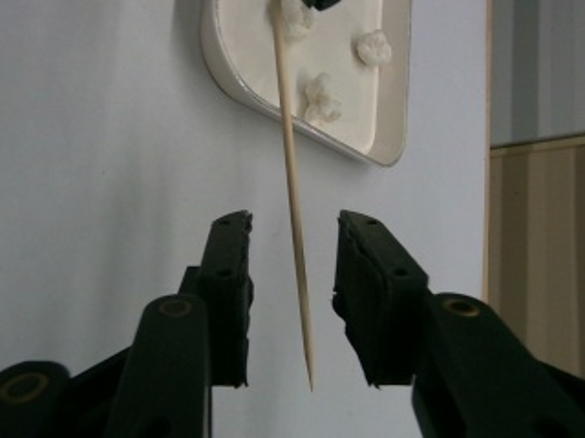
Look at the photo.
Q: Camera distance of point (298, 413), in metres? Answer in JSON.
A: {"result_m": 0.190}
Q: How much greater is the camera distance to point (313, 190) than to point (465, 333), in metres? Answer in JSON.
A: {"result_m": 0.144}
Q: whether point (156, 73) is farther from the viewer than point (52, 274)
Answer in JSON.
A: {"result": true}
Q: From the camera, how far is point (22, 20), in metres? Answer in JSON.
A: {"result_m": 0.106}
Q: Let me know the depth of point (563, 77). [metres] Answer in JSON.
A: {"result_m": 1.252}
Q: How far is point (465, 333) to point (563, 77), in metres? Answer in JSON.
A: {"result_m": 1.490}
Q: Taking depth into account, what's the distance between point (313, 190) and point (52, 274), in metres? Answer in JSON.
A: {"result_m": 0.130}
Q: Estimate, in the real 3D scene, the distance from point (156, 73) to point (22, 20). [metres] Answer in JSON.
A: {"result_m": 0.043}
